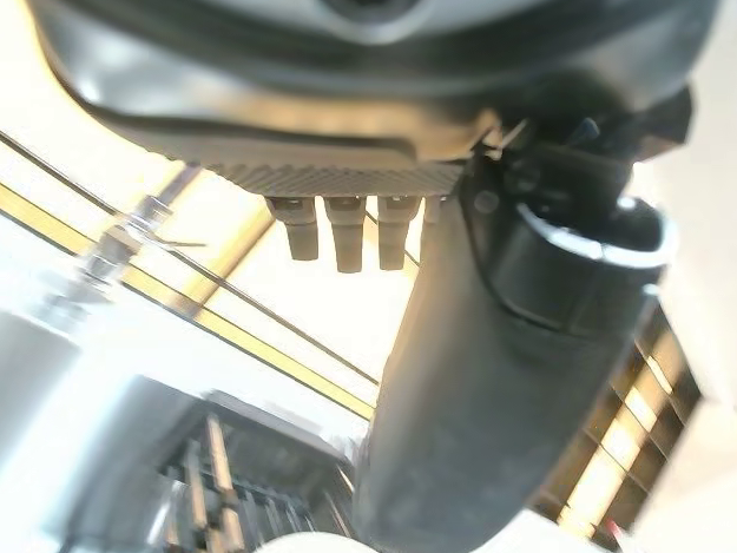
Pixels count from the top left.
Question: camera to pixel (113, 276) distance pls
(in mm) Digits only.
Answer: 379

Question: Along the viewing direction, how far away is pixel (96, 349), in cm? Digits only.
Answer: 36.6

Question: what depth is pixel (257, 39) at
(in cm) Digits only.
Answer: 4.4

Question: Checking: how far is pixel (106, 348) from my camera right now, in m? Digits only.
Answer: 0.371

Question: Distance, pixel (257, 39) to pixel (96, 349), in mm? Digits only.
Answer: 422

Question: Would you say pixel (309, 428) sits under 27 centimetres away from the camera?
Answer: Nope.

